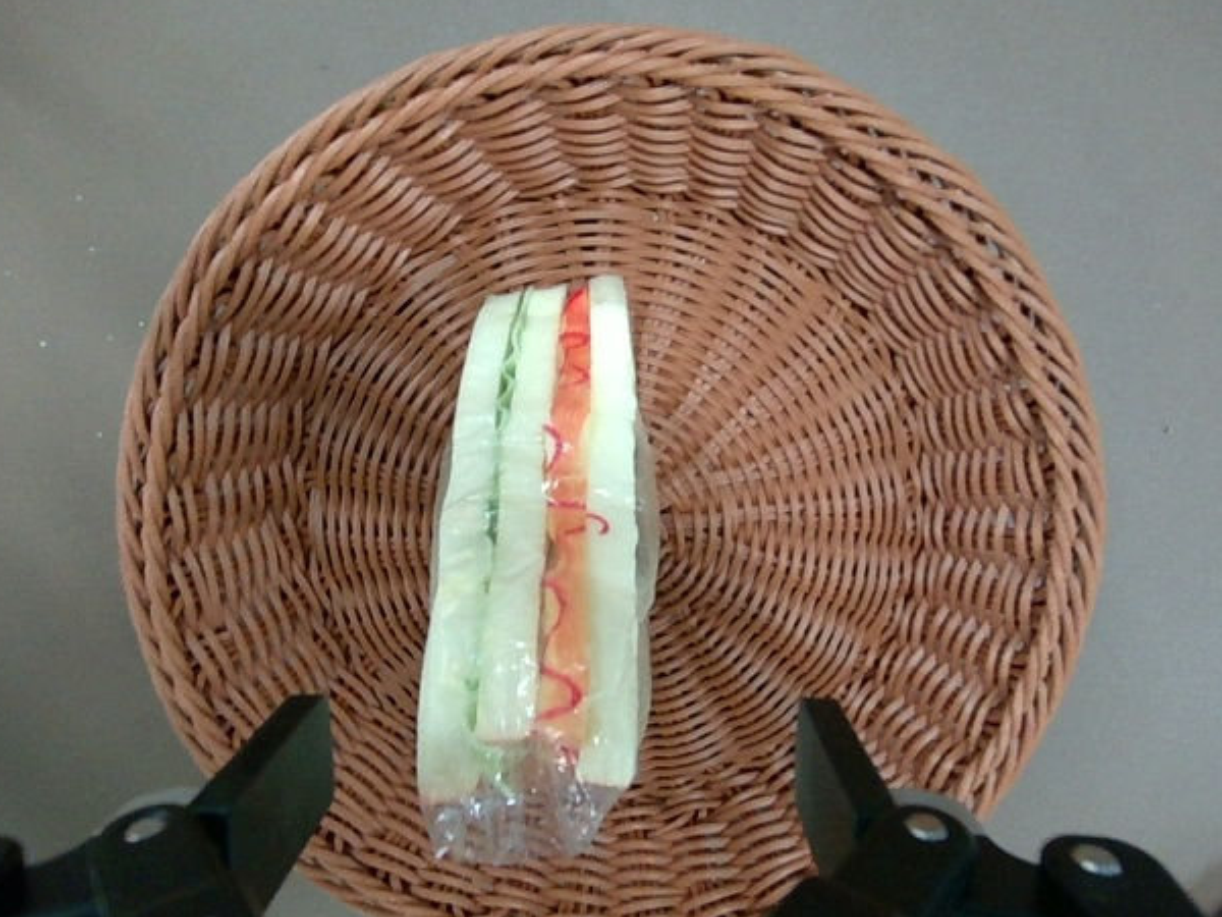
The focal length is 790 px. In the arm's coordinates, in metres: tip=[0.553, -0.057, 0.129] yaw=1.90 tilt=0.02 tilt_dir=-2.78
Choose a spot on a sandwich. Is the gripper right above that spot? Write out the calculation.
Sandwich: at (536, 569)
Going straight down, the gripper lands at: (572, 691)
Error right in the picture ≈ -0.010 m
Error up in the picture ≈ 0.021 m
Picture right, in the arm's axes = (cos(yaw), sin(yaw)) = (cos(1.90), sin(1.90)) = (-0.323, 0.946)
Picture up, in the arm's axes = (-sin(yaw), cos(yaw)) = (-0.946, -0.323)
Move = error right × picture right + error up × picture up = -0.010 × (-0.323, 0.946) + 0.021 × (-0.946, -0.323) = (-0.017, -0.016) m
New position = tip + move = (0.553, -0.057) + (-0.017, -0.016) = (0.536, -0.073) m
Length of the move = √((-0.017)² + (-0.016)²) = 0.023 m
Lined up (within 0.02 m)? 0.023 ≥ 0.02, so no
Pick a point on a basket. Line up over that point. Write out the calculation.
Basket: at (889, 469)
Going straight down, the gripper lands at: (572, 691)
Error right in the picture ≈ 0.102 m
Error up in the picture ≈ 0.031 m
Picture right, in the arm's axes = (cos(yaw), sin(yaw)) = (cos(1.90), sin(1.90)) = (-0.323, 0.946)
Picture up, in the arm's axes = (-sin(yaw), cos(yaw)) = (-0.946, -0.323)
Move = error right × picture right + error up × picture up = 0.102 × (-0.323, 0.946) + 0.031 × (-0.946, -0.323) = (-0.062, 0.086) m
New position = tip + move = (0.553, -0.057) + (-0.062, 0.086) = (0.491, 0.029) m
Length of the move = √((-0.062)² + 0.086²) = 0.106 m
Lined up before moving (within 0.02 m)? 0.106 ≥ 0.02, so no
